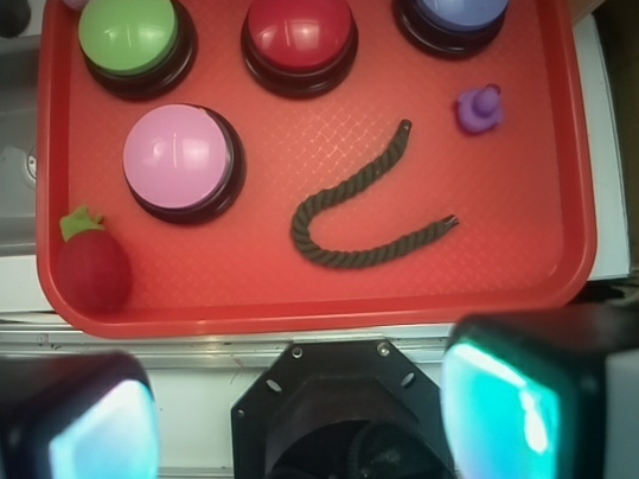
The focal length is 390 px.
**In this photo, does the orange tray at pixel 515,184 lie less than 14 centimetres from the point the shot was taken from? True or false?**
False.

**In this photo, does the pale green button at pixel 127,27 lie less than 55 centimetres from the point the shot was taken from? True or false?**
True.

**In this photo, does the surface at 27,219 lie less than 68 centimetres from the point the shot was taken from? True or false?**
True.

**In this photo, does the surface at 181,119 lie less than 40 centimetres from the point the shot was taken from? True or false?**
True.

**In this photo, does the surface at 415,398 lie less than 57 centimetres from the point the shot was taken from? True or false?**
True.

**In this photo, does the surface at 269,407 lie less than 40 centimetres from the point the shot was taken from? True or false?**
True.

